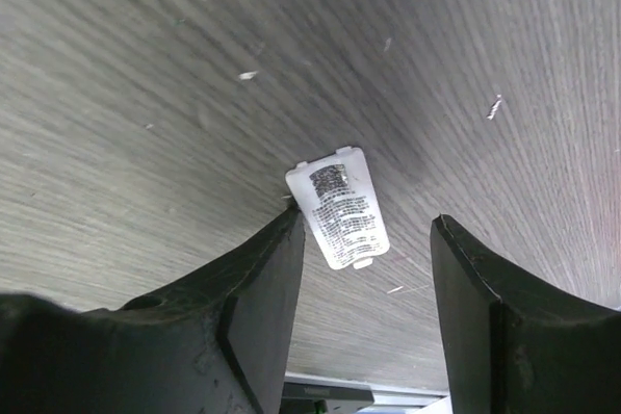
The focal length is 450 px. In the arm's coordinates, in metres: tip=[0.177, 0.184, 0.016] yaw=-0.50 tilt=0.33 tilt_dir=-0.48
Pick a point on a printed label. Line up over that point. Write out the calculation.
Printed label: pixel (339, 206)
Going straight down, the gripper lands at: (360, 203)
Gap right in the image ≈ -0.008 m
Gap up in the image ≈ 0.002 m
Image right, in the arm's axes = (cos(yaw), sin(yaw)) = (cos(-0.50), sin(-0.50)) = (0.878, -0.479)
Image up, in the arm's axes = (-sin(yaw), cos(yaw)) = (0.479, 0.878)
Move = gap right * image right + gap up * image up = -0.008 * (0.878, -0.479) + 0.002 * (0.479, 0.878) = (-0.006, 0.006) m
New position = tip + move = (0.177, 0.184) + (-0.006, 0.006) = (0.171, 0.190) m
Length of the move = sqrt((-0.006)^2 + 0.006^2) = 0.008 m
Lined up already (within 0.02 m)? 0.008 < 0.02, so yes
